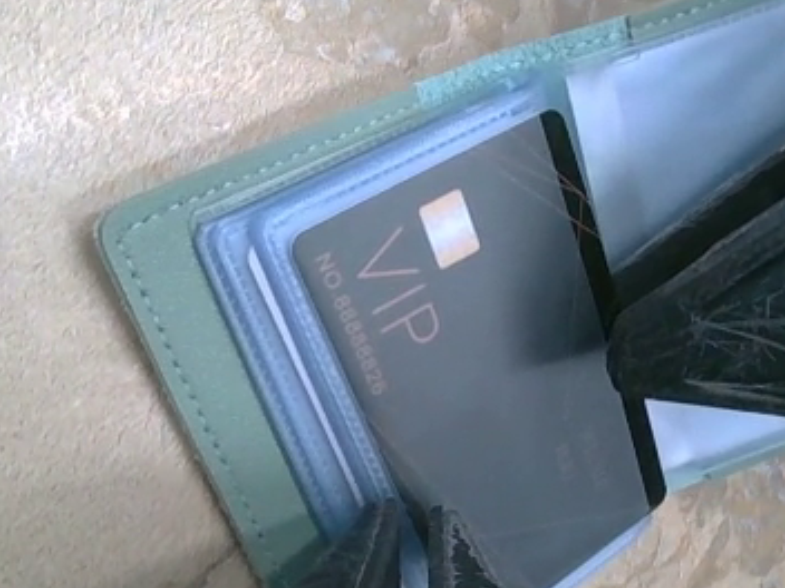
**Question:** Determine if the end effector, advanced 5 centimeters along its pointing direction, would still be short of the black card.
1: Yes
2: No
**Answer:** 2

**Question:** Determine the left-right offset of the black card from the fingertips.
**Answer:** 0.7 centimeters right.

